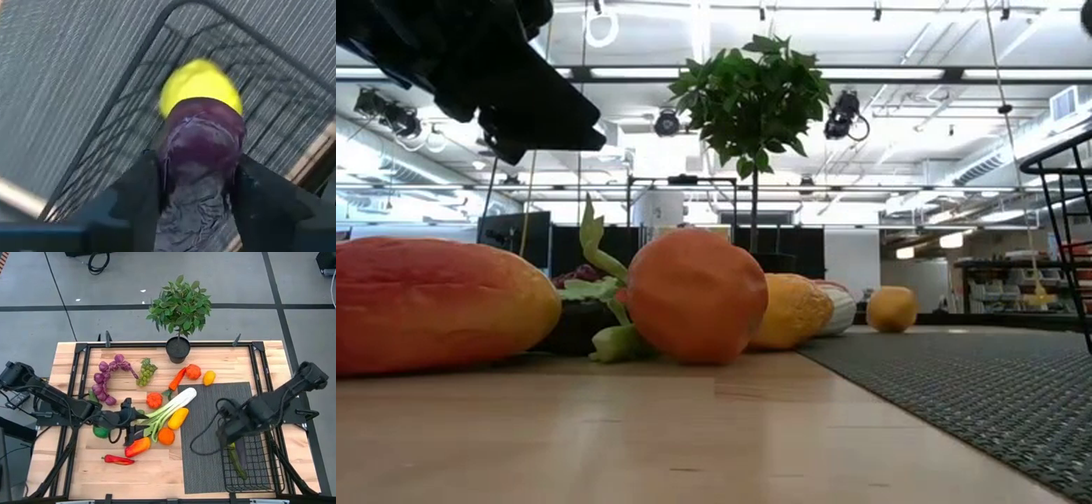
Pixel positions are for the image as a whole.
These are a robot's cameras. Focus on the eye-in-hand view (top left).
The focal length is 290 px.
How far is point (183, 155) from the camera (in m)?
0.089
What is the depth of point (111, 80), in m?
0.301
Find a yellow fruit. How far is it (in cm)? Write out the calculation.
Location: (197, 88)
Edge pixels: (161, 90), (234, 85)
Span in the image = √((234 - 161)² + (90 - 85)²) = 73 px
Physical span ≈ 6.5 cm
Depth = focal length × physical span / span in the image = 290 × 6.5 / 73 = 25.8 cm
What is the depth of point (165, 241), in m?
0.100
